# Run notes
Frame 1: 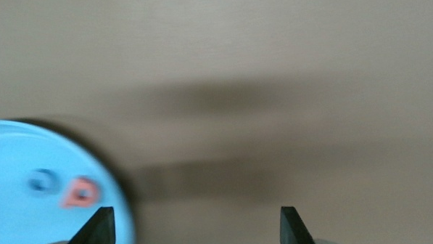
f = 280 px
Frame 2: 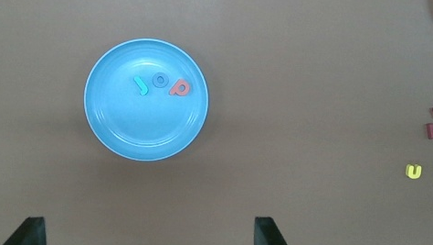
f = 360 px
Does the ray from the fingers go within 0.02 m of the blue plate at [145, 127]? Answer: no
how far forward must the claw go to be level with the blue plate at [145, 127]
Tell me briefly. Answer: I'd say 0.420 m.
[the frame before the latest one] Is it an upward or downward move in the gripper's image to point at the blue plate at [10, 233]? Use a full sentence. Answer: Shift down, then it points at the blue plate at [10, 233].
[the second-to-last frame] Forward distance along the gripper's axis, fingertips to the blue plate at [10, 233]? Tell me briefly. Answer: About 0.084 m, forward only.
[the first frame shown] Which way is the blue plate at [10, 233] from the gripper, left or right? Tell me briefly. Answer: The answer is left.
